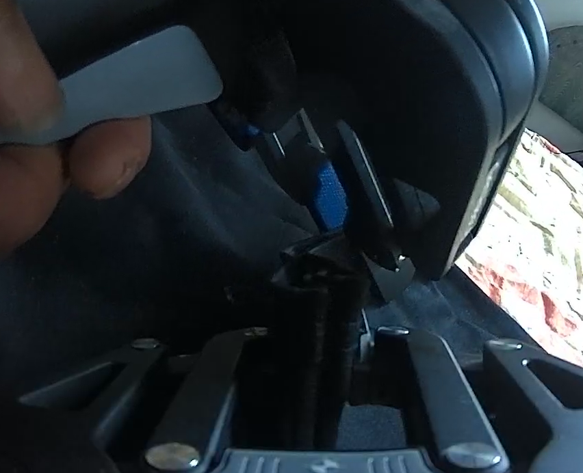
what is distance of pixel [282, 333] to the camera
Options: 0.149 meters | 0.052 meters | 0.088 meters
0.088 meters
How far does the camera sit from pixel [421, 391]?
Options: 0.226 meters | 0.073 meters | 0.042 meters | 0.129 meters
0.073 meters
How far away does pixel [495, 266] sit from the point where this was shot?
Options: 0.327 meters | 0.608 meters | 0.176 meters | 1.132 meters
0.327 meters
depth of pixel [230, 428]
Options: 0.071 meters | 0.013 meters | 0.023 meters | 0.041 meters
0.071 meters
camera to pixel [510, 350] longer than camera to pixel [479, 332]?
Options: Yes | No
No
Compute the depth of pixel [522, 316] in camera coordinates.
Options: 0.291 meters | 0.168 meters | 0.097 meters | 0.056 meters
0.291 meters
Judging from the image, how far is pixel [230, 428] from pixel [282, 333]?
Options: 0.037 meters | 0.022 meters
0.022 meters
